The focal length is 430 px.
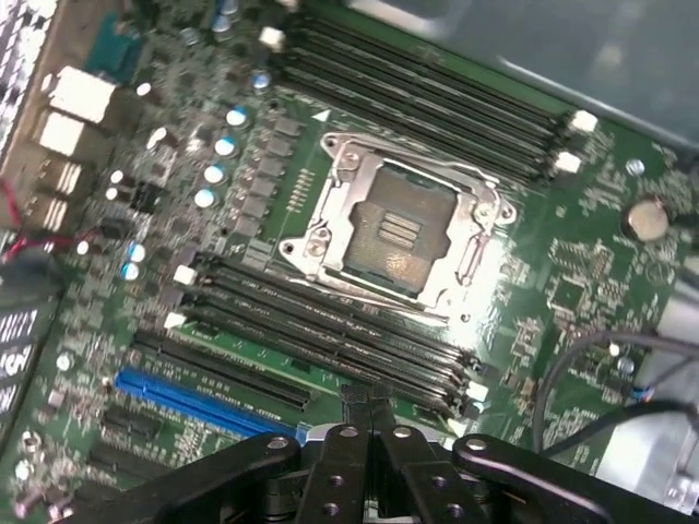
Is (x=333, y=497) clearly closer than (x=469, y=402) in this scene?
Yes

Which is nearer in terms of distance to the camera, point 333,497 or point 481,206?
point 333,497

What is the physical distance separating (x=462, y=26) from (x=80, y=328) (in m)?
0.23

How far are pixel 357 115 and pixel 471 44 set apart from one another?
0.06 meters

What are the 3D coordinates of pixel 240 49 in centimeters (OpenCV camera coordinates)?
(-5.3, -10.7, 20.9)

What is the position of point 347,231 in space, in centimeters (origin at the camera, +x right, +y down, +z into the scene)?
(0.0, -1.7, 20.6)

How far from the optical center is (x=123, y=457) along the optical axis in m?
0.21

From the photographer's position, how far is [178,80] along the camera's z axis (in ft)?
0.69

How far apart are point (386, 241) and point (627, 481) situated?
0.19 m

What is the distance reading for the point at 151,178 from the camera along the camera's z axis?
0.691 ft

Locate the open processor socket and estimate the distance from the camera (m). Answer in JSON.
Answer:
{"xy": [399, 228], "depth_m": 0.212}

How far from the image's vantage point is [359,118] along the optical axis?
21.3 cm

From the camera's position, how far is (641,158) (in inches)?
8.59

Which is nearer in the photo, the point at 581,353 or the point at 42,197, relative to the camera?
the point at 42,197

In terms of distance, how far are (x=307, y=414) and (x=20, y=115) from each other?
182mm

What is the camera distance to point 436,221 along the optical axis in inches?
8.36

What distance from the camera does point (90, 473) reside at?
215 mm

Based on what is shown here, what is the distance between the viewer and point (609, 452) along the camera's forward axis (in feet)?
0.76
